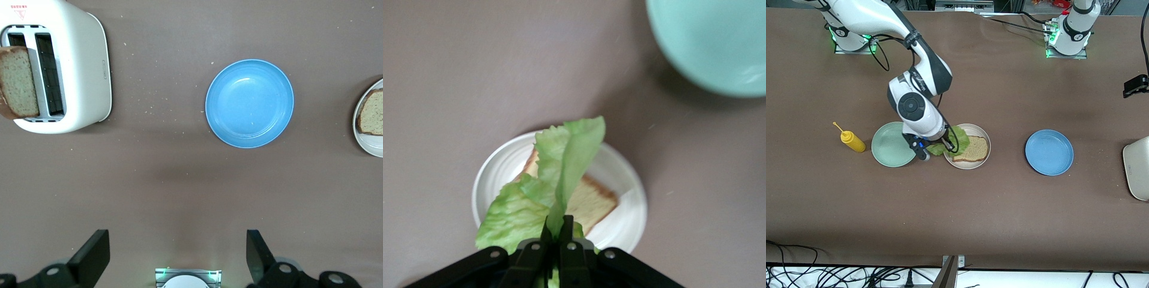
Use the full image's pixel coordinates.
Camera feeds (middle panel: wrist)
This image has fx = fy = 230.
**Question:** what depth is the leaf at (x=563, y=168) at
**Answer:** 13.3 cm

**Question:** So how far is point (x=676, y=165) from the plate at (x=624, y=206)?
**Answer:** 7.6 cm

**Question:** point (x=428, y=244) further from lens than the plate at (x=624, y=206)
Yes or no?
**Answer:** yes

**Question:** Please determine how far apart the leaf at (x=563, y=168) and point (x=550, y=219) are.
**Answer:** 3.2 cm

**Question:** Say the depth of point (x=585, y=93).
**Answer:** 24.7 cm

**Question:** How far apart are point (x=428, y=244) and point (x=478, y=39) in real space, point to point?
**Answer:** 29.7 cm

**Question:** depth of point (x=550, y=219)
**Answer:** 13.6 cm

